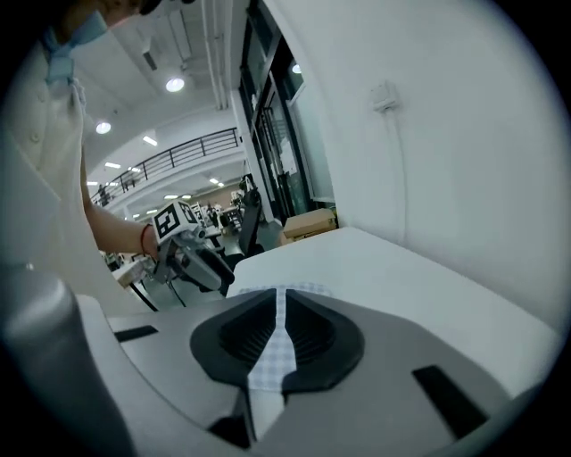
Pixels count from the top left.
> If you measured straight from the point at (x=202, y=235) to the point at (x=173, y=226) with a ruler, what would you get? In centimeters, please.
8
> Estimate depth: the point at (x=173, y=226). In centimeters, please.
20
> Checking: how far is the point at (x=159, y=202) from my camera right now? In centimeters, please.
392
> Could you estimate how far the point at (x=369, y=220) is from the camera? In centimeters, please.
54
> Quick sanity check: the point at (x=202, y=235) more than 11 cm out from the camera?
yes
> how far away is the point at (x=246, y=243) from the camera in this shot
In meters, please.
1.19
